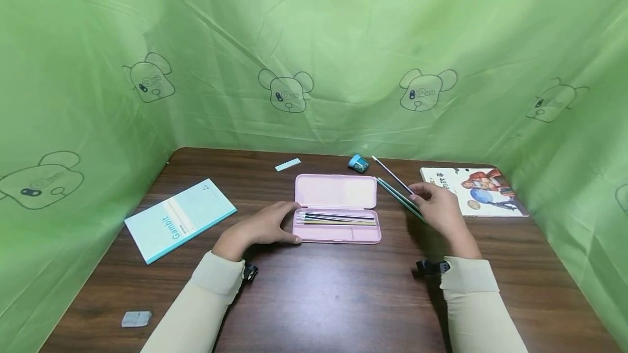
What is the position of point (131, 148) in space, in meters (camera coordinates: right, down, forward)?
(-0.386, -0.064, 0.478)

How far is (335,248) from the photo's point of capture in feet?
1.658

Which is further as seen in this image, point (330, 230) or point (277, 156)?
point (277, 156)

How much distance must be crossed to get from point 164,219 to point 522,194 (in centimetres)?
92.2

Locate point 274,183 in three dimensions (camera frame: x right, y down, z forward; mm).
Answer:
(-112, 22, 615)

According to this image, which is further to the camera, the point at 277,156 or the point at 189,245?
the point at 277,156

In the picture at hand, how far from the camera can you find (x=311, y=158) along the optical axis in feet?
2.305

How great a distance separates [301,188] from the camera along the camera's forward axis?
0.564m

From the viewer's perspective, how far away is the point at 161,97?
56.1cm

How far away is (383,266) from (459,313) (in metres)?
0.149

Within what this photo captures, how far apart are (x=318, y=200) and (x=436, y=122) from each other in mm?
379

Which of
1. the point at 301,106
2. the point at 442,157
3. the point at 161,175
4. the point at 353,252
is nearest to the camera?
the point at 353,252

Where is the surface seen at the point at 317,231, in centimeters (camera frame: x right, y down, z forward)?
(0.3, 14.1, 52.4)

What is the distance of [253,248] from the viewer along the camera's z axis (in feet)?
1.649

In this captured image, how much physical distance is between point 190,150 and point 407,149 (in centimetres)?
65.8

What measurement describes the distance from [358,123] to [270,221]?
14.04 inches

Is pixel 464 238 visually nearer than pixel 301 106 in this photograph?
Yes

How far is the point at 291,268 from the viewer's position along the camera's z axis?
1.560 ft

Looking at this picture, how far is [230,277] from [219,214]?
220mm

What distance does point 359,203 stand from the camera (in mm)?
567

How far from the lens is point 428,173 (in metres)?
0.655

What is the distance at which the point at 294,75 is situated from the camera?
49.1 cm

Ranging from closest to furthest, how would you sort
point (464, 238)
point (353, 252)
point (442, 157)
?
1. point (464, 238)
2. point (353, 252)
3. point (442, 157)
